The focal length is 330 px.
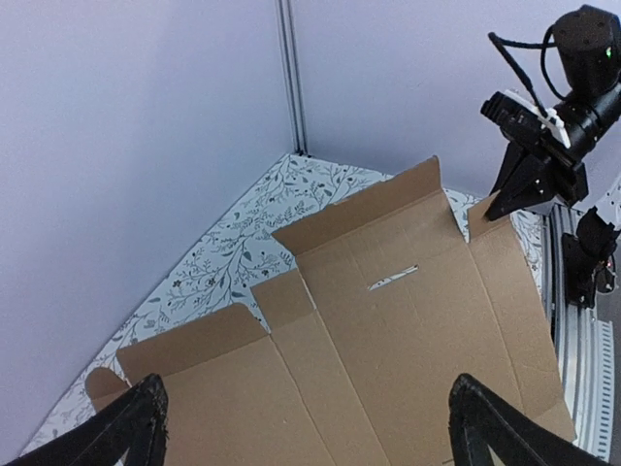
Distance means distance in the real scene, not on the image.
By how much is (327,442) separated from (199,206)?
0.529 meters

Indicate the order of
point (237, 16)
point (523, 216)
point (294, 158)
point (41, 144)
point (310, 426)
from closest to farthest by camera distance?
1. point (310, 426)
2. point (41, 144)
3. point (237, 16)
4. point (523, 216)
5. point (294, 158)

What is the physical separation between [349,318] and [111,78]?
19.08 inches

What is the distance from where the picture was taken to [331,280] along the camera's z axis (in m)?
0.351

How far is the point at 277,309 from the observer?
13.75 inches

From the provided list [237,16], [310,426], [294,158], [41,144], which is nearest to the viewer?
[310,426]

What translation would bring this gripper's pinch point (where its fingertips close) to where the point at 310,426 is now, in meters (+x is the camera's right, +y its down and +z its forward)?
(0.002, 0.168, 0.232)

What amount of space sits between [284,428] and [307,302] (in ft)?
0.486

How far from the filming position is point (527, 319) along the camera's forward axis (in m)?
0.308

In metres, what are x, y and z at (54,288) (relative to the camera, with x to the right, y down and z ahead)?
(-0.402, 0.096, 0.415)

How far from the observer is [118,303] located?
1.782 ft

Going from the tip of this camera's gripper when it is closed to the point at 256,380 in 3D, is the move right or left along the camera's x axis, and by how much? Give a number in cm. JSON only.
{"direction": "left", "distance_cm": 5.6}

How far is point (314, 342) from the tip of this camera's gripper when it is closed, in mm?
259

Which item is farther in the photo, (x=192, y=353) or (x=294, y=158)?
(x=294, y=158)

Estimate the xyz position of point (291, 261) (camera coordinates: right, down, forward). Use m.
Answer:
(-0.031, 0.065, 0.641)

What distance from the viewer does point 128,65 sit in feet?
1.422

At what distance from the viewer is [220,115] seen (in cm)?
66.1

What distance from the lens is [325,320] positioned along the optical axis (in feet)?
1.133

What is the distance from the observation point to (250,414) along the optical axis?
32.6 cm

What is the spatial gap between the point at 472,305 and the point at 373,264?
120mm

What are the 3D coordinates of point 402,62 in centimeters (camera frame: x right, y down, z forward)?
(21.7, -38.0, 67.5)

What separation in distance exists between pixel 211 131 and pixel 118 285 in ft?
1.178

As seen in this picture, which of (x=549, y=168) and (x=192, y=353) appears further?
(x=192, y=353)

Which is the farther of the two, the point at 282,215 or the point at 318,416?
the point at 282,215

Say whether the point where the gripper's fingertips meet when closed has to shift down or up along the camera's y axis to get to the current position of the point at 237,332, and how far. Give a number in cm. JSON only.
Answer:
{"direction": "down", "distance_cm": 5.8}

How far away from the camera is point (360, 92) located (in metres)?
0.780

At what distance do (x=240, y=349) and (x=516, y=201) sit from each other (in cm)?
32.9
